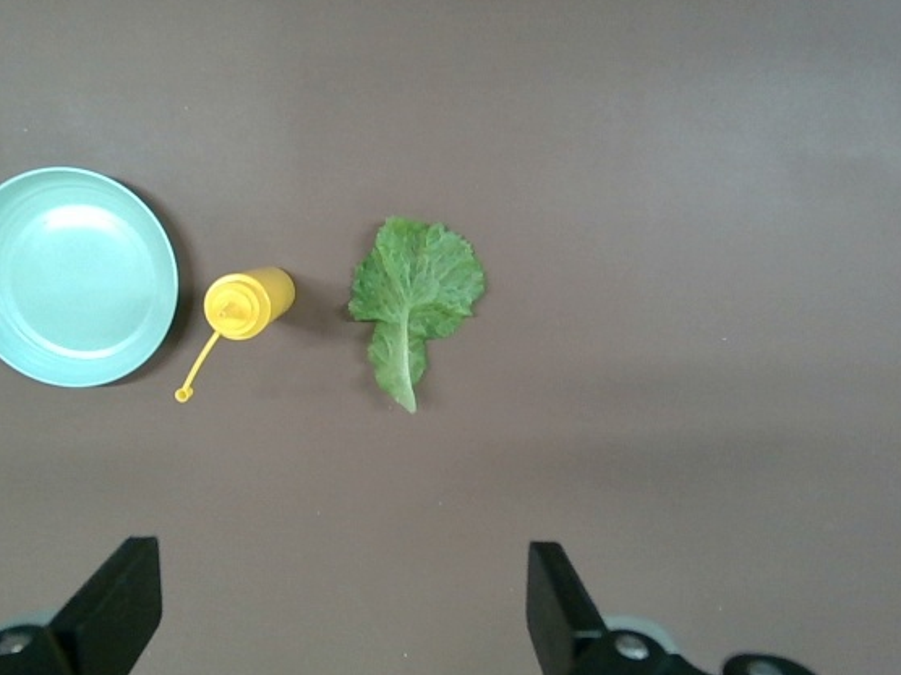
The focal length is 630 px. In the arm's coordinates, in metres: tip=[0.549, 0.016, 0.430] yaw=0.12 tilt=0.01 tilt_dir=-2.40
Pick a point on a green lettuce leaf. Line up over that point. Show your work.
Green lettuce leaf: pixel (417, 285)
Where the gripper would land: (380, 336)
Error right in the picture ≈ 0.034 m
Error up in the picture ≈ 0.047 m
Picture right, in the arm's axes = (cos(yaw), sin(yaw)) = (cos(0.12), sin(0.12)) = (0.993, 0.120)
Picture up, in the arm's axes = (-sin(yaw), cos(yaw)) = (-0.120, 0.993)
Move = error right · picture right + error up · picture up = 0.034 · (0.993, 0.120) + 0.047 · (-0.120, 0.993) = (0.028, 0.051) m
Target = tip + move = (0.549, 0.016) + (0.028, 0.051) = (0.577, 0.067) m
Length of the move = √(0.028² + 0.051²) = 0.058 m
Lined up before the move (within 0.02 m)? 0.058 ≥ 0.02, so no
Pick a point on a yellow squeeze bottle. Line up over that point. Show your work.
Yellow squeeze bottle: pixel (245, 301)
Where the gripper would land: (380, 336)
Error right in the picture ≈ -0.091 m
Error up in the picture ≈ 0.045 m
Picture right, in the arm's axes = (cos(yaw), sin(yaw)) = (cos(0.12), sin(0.12)) = (0.993, 0.120)
Picture up, in the arm's axes = (-sin(yaw), cos(yaw)) = (-0.120, 0.993)
Move = error right · picture right + error up · picture up = -0.091 · (0.993, 0.120) + 0.045 · (-0.120, 0.993) = (-0.096, 0.034) m
Target = tip + move = (0.549, 0.016) + (-0.096, 0.034) = (0.453, 0.050) m
Length of the move = √((-0.096)² + 0.034²) = 0.102 m
Lined up before the move (within 0.02 m)? 0.102 ≥ 0.02, so no
